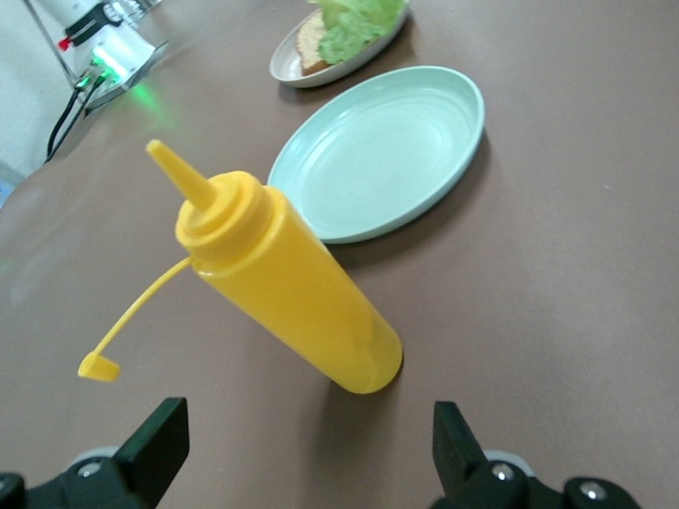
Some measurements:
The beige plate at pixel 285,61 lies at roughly 58 centimetres from the camera.
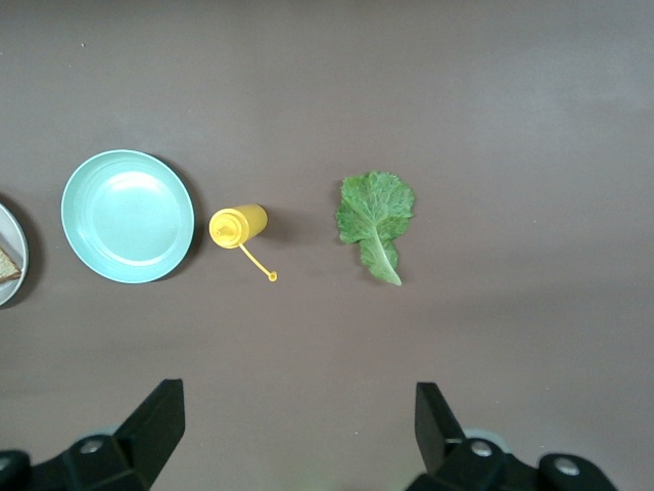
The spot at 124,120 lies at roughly 58 centimetres from the camera.
